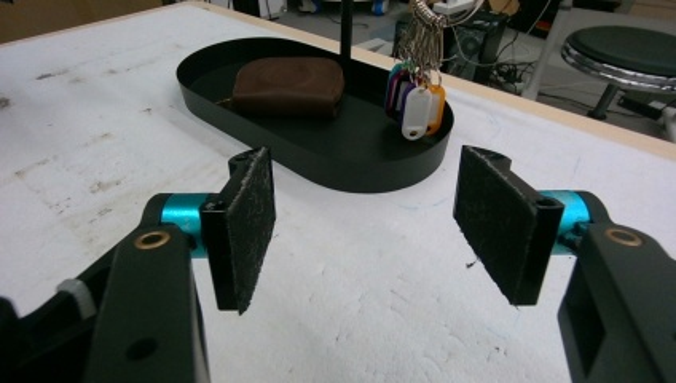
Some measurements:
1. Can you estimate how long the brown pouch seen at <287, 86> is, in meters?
Around 0.106 m
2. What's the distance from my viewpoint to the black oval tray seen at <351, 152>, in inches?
Around 11.8 in
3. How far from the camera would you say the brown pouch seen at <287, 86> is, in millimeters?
Around 332 mm
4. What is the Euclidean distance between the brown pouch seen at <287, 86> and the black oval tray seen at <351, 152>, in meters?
Around 0.094 m
